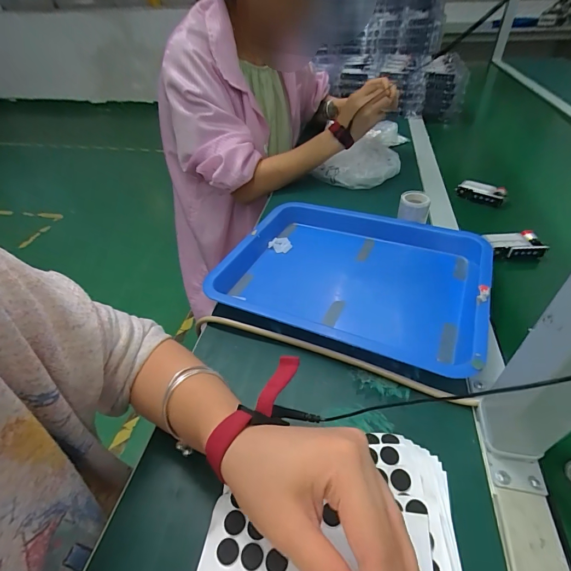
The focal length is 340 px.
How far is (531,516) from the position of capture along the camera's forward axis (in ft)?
0.85

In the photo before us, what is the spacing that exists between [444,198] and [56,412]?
2.692 feet

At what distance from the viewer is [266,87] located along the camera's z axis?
27.88 inches

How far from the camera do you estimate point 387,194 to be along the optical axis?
67.6 centimetres

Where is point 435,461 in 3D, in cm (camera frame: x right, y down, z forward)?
(12.8, 15.1, 29.2)

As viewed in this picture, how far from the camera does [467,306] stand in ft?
1.39

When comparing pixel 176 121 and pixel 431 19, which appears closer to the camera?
pixel 176 121

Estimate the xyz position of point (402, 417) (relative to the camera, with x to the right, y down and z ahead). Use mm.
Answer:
(110, 125, 323)

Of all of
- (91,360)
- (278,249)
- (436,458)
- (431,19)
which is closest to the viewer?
(91,360)

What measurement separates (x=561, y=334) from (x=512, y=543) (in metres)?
0.16

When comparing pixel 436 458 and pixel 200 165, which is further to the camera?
pixel 200 165

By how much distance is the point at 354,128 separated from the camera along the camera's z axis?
26.62 inches

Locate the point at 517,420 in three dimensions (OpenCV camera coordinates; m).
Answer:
(0.179, 0.105, 0.264)

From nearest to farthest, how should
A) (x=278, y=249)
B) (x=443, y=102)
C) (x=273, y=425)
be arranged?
(x=273, y=425) → (x=278, y=249) → (x=443, y=102)

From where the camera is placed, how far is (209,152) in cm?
63.2

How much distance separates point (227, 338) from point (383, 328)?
18.8 centimetres

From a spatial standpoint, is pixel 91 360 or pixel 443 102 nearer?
pixel 91 360

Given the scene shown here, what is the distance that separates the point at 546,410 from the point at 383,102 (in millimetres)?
582

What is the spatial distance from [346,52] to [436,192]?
0.76 metres

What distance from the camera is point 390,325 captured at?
40.3 cm

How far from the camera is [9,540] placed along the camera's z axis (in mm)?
205

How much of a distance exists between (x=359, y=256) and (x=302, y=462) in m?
0.37

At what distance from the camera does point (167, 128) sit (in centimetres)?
70.8
